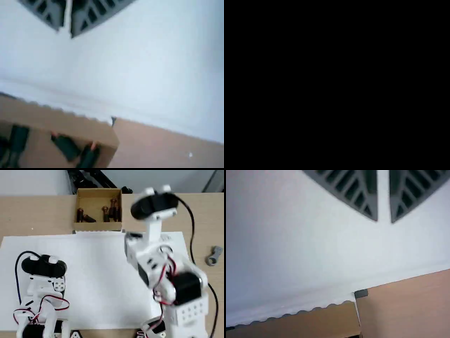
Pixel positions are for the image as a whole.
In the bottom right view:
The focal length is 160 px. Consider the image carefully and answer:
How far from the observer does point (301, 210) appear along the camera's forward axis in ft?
0.62

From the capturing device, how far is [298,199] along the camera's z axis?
0.19 meters

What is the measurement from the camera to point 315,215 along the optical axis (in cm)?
19.1

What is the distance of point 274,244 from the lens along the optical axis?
193 mm

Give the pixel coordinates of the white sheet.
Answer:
(296,239)

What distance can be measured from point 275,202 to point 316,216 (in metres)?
0.05

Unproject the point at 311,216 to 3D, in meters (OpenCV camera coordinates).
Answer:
(-0.031, -0.044, 0.192)

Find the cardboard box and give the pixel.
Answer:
(296, 325)

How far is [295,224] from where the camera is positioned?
7.57 inches

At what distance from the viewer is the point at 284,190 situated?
0.19m

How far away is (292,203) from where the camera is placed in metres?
0.19

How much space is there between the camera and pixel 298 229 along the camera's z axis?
7.60 inches

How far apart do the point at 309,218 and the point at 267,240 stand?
0.06 meters

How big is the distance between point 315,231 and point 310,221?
1.3 centimetres

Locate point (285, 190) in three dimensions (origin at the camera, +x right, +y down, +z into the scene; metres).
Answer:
(-0.060, -0.074, 0.187)
